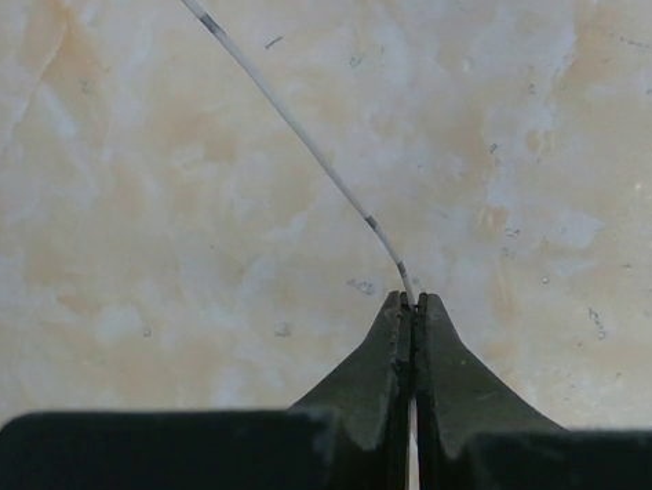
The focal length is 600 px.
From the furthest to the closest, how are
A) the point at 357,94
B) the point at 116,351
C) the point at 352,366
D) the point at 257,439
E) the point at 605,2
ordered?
the point at 116,351 > the point at 357,94 > the point at 605,2 > the point at 352,366 > the point at 257,439

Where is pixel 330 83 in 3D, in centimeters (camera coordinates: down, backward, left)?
(-5.6, -20.6, -0.2)

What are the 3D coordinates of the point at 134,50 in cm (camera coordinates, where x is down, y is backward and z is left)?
(-7.3, -23.4, 7.1)

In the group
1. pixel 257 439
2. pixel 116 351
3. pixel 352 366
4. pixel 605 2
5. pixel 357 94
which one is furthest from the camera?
pixel 116 351

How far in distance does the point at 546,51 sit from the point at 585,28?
0.013 metres

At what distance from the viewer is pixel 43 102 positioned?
0.257 m

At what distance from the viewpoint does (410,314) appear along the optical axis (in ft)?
0.419

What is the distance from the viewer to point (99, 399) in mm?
279

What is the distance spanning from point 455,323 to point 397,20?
4.12 inches

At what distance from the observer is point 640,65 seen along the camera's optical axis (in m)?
0.165

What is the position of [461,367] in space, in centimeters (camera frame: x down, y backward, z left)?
(2.0, -9.4, -2.2)

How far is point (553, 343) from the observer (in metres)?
0.193

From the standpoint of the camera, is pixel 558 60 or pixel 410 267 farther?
pixel 410 267

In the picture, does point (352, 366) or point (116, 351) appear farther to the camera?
point (116, 351)

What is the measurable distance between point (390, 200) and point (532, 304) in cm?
6.0

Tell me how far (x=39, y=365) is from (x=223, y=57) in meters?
0.166

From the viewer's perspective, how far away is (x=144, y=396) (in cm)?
26.9

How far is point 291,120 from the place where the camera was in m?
0.215

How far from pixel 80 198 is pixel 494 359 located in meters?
0.178

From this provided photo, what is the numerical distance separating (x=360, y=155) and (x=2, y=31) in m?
0.159

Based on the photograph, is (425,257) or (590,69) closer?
(590,69)

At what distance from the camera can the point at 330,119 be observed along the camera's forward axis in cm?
20.9

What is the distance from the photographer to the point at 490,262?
0.197 meters
